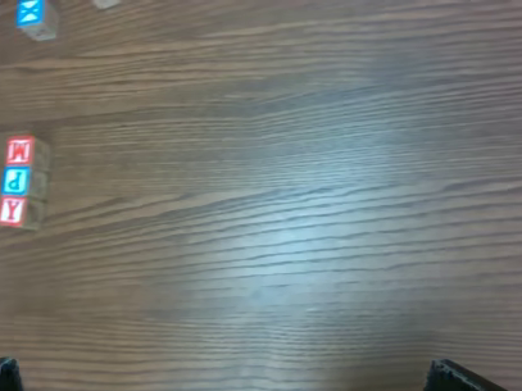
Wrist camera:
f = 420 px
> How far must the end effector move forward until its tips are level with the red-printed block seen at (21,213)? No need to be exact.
0.31m forward.
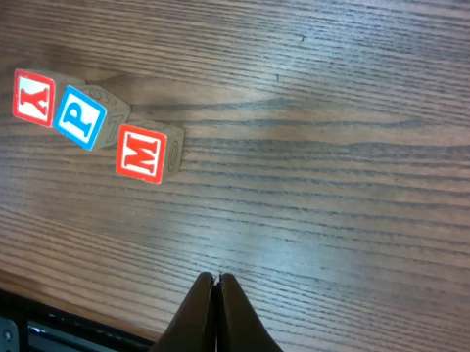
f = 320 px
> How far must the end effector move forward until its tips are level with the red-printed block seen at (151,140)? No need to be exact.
0.10m forward.
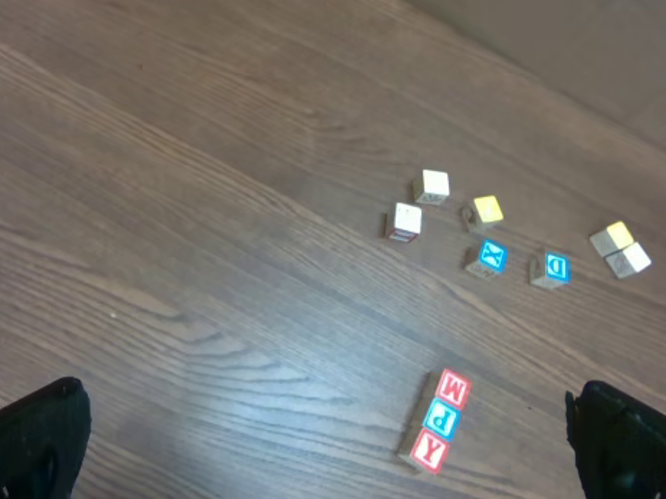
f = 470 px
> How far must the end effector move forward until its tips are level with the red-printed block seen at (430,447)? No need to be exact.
0.23m forward.
